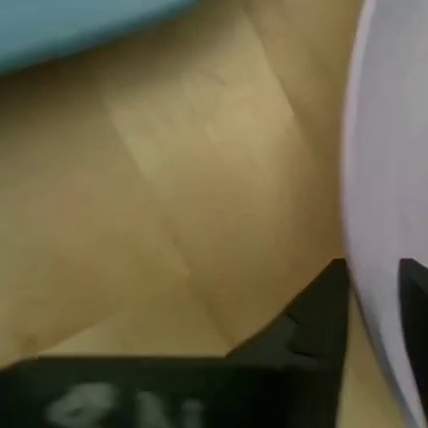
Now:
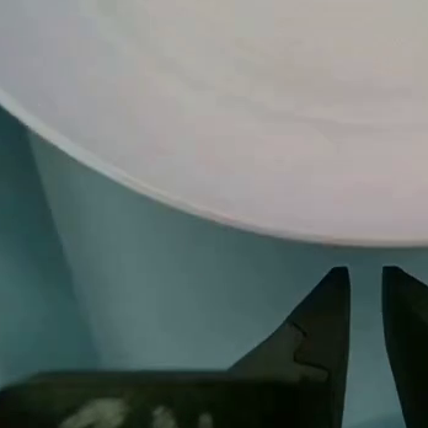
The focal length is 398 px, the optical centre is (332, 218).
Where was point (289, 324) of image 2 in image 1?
on the gripper
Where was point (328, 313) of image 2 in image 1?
on the gripper
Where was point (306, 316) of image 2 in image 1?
on the gripper
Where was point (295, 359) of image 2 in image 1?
on the gripper
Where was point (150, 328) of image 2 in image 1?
out of view
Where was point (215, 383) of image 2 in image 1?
on the gripper
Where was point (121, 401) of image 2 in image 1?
on the gripper
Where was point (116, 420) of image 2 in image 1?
on the gripper
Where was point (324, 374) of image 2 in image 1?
on the gripper
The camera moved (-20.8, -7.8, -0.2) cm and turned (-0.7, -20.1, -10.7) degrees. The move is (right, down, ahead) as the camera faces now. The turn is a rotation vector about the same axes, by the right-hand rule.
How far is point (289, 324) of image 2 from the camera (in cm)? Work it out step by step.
Same point in image 1: it moves with the camera, so can't triangulate
Estimated depth ≈ 7.2 cm
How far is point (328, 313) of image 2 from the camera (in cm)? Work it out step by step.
Same point in image 1: it moves with the camera, so can't triangulate
Estimated depth ≈ 7.7 cm
